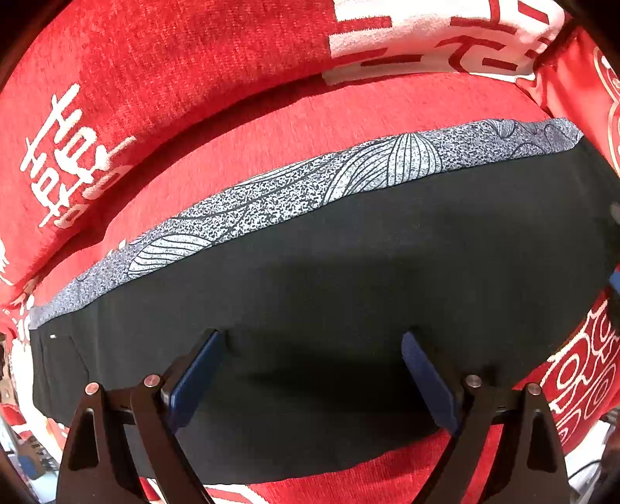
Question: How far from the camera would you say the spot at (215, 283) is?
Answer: 5.5 inches

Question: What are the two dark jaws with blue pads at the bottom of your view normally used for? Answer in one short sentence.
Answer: They are used for gripping and picking up objects.

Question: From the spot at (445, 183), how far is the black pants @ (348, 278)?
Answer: 3.4 inches

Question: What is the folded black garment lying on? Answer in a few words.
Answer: Red patterned fabric

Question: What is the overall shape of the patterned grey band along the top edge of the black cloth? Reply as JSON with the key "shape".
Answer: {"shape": "long, narrow, slightly curved strip"}

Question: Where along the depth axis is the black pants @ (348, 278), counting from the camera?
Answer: 4.9 inches

